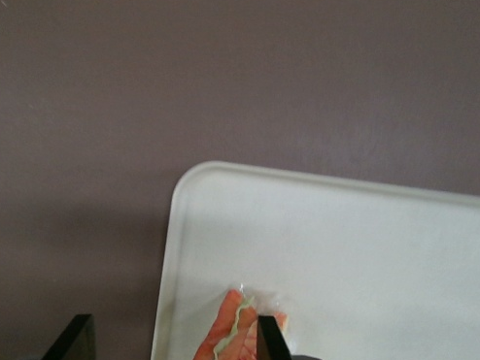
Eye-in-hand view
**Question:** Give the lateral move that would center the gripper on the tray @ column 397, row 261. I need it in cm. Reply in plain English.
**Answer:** About 16.1 cm to the right.

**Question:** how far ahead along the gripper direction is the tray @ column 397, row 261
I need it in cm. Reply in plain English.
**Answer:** 12.4 cm.

